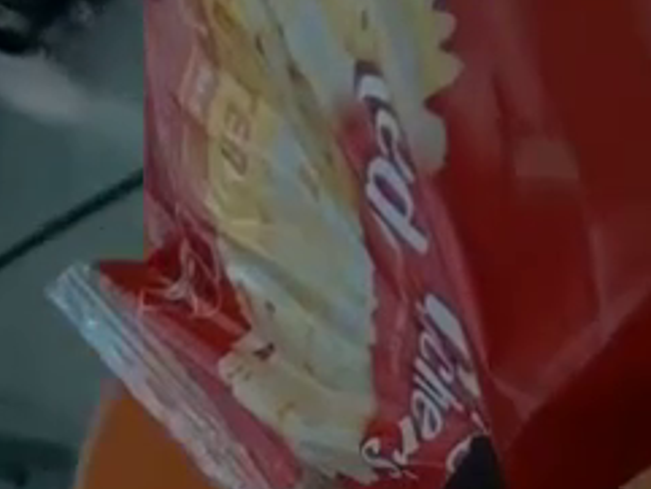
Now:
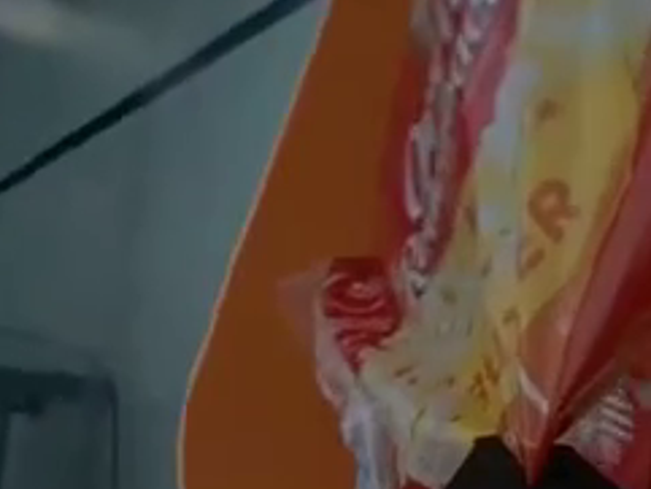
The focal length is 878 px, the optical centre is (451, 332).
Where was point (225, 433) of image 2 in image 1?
[125, 479]
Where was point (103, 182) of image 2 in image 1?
[106, 255]
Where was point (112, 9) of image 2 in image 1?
[125, 90]
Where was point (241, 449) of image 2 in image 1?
out of view
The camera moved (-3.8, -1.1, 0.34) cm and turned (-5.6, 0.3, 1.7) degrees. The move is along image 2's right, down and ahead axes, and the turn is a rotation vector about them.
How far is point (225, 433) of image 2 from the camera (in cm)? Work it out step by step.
Match in image 1: (125, 479)
Lens distortion: small
Without the rotation = (125, 479) rotated by (5.6, -0.3, -1.7) degrees = (127, 402)
Parallax in x = 127 - 225 = -98 px
Pixels from centre = 127 - 451 = -324 px
Depth = (focal length · move right - pixels from centre · move ahead) / parallax = (878 · (-3.8) - (-324) · 0.34) / (-98) = (-3336.4 - (-110.16)) / (-98) = -3226.24 / (-98) = 32.9 cm
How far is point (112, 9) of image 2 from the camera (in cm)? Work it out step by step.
Match in image 1: (125, 90)
Lens distortion: small
Without the rotation = (125, 90) rotated by (5.6, -0.3, -1.7) degrees = (101, 5)
Parallax in x = 101 - 112 = -11 px
Pixels from centre = 101 - 451 = -350 px
Depth = (focal length · move right - pixels from centre · move ahead) / parallax = (878 · (-3.8) - (-350) · 0.34) / (-11) = (-3336.4 - (-119)) / (-11) = -3217.4 / (-11) = 292.5 cm
